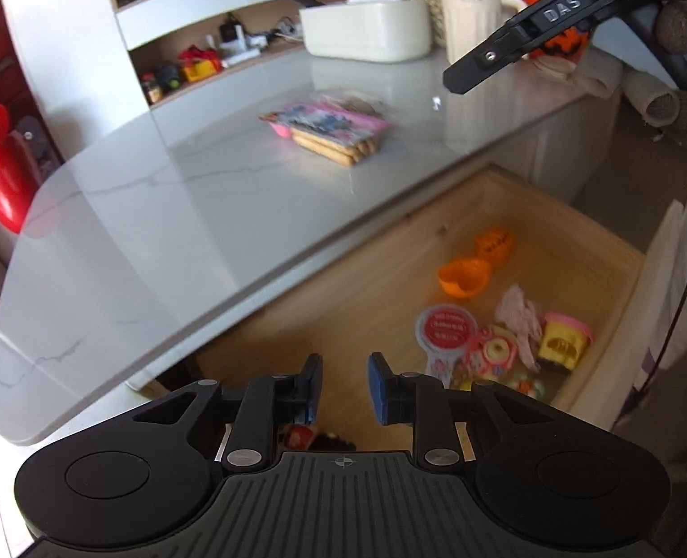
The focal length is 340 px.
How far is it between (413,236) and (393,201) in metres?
0.162

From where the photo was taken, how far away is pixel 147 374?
157mm

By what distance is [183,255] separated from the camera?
0.204 metres

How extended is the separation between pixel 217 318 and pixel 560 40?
67.1 centimetres

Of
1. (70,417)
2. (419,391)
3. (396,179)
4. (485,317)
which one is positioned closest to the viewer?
(419,391)

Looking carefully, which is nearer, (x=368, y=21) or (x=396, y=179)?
(x=396, y=179)

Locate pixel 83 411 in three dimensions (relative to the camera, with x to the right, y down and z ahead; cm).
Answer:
(-14.9, 7.6, 14.0)

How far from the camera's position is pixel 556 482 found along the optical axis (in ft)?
0.152

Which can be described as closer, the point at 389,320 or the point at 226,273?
the point at 226,273

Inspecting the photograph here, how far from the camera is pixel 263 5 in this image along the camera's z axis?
1424 millimetres

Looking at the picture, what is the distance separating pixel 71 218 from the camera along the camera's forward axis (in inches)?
11.34

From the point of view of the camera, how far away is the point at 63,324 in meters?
0.181

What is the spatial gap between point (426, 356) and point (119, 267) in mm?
265

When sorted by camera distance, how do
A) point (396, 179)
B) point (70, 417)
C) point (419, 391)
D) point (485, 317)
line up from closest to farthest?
point (419, 391) < point (70, 417) < point (396, 179) < point (485, 317)

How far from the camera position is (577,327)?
0.238m

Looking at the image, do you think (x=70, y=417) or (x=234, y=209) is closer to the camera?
(x=70, y=417)

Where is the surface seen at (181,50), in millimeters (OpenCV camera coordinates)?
(-823, -1172, 1289)

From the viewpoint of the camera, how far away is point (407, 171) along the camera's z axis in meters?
0.230

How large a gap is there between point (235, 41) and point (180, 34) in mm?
340

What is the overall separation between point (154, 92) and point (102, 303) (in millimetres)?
1518

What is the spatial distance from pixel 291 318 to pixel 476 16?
0.455 m

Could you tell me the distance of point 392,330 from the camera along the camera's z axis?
0.322 meters

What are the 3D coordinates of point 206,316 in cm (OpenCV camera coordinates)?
(-7.3, 2.0, 17.1)
